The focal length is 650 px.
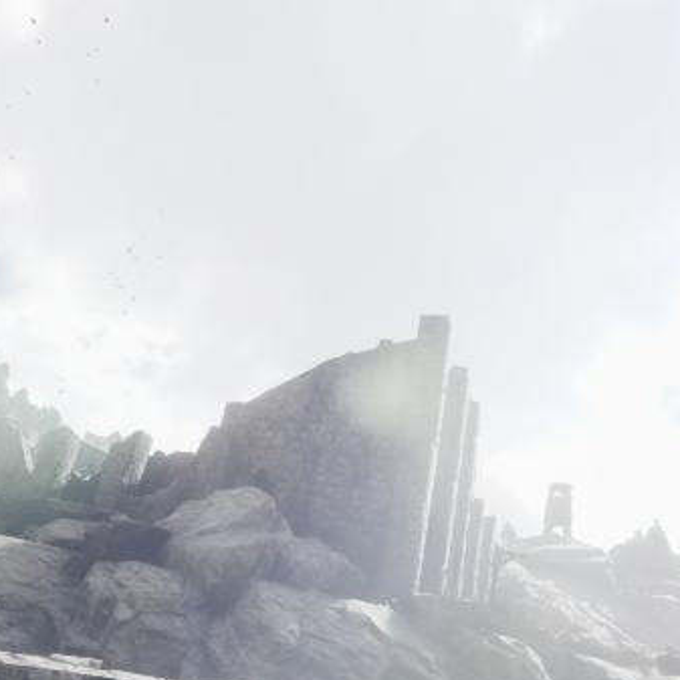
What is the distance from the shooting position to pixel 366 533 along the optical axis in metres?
25.9

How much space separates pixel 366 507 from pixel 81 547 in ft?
37.8

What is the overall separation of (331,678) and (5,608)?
10400mm

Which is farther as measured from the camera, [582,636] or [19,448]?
[19,448]

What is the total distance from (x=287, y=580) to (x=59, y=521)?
1243 centimetres

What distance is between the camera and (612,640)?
2328 centimetres

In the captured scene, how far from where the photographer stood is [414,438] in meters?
27.1

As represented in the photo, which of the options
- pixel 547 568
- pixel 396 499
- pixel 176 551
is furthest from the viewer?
pixel 547 568

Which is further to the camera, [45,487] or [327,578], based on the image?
[45,487]

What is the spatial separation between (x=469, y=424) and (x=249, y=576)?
1954 cm

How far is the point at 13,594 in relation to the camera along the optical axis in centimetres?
1933

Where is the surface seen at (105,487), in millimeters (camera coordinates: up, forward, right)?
(-7523, 30636, -11512)

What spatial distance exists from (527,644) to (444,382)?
11.5m

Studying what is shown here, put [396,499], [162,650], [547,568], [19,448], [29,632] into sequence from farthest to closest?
[547,568], [19,448], [396,499], [29,632], [162,650]

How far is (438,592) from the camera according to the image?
2842 centimetres

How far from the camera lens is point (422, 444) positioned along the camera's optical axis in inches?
1057

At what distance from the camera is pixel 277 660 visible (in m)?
16.5

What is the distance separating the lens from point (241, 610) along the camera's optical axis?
719 inches

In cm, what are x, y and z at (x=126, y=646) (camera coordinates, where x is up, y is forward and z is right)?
(-860, 1688, -590)

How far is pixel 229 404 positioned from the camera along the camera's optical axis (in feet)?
102

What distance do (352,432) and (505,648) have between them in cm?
1169

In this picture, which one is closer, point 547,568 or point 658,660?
point 658,660

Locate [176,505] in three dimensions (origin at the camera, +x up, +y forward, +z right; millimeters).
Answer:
(-8025, 29290, -7681)
